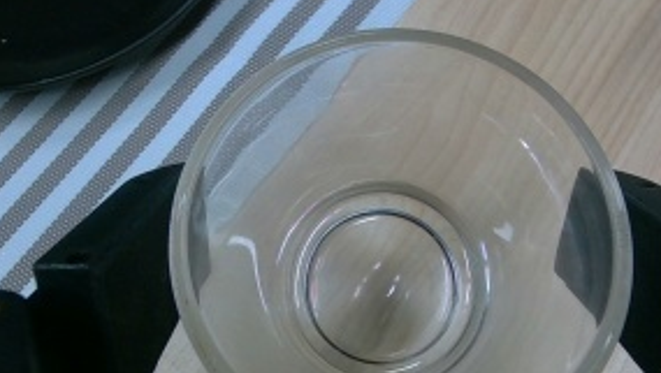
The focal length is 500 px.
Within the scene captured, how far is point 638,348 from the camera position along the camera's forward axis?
0.274 feet

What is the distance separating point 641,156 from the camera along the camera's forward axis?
0.209 meters

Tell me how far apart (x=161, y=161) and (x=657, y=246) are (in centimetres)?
20.2

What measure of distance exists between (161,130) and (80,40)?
6.3cm

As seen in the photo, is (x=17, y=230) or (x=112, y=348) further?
(x=17, y=230)

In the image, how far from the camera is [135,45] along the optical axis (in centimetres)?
22.3

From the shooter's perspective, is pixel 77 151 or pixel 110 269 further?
pixel 77 151

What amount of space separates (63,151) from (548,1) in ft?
0.797

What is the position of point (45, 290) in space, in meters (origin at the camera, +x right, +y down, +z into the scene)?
(-0.038, 0.014, 0.067)

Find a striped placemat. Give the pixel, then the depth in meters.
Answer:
(230, 49), 0.247 meters

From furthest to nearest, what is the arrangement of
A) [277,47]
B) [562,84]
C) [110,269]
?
1. [277,47]
2. [562,84]
3. [110,269]

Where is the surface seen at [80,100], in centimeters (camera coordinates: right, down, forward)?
(-12.3, -4.2, 24.7)

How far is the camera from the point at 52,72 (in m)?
0.230

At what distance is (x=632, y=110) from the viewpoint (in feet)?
0.708

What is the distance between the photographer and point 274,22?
0.818 feet

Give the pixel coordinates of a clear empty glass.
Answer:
(393, 249)

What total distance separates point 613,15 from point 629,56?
23 millimetres

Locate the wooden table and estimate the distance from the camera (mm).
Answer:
[590,5], 234 mm

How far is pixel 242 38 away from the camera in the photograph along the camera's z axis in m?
0.248

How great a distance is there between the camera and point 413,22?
242 millimetres
